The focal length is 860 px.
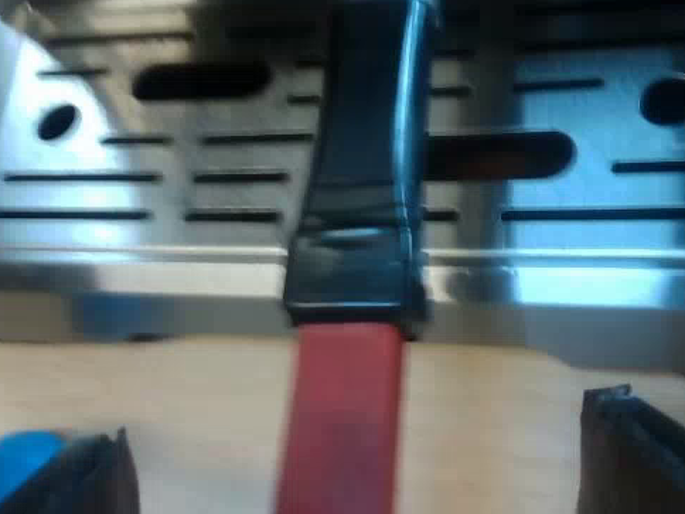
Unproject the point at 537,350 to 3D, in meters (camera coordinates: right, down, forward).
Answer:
(0.069, 0.033, 0.309)

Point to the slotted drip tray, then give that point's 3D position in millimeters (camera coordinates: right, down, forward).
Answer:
(123, 180), at (-80, -28, 318)

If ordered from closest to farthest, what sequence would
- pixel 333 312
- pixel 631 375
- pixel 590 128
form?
pixel 333 312 < pixel 590 128 < pixel 631 375

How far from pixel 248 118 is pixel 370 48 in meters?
0.139

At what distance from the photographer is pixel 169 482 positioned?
32.4cm

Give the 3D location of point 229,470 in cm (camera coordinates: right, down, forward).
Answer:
(-4.2, 8.0, 32.0)

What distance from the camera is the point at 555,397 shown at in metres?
0.301

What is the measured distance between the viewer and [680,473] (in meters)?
0.085

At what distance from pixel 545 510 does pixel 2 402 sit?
221 millimetres

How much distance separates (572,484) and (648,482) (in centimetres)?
20.9

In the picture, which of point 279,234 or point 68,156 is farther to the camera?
point 68,156

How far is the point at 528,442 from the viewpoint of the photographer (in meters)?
0.297

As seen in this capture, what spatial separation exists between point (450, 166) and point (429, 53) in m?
0.105

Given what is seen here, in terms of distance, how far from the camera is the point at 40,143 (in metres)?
0.334

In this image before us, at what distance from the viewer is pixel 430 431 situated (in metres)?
0.307

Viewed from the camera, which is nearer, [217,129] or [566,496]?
[566,496]

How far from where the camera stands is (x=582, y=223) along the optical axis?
26.4 centimetres

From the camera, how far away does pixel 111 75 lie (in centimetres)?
34.0
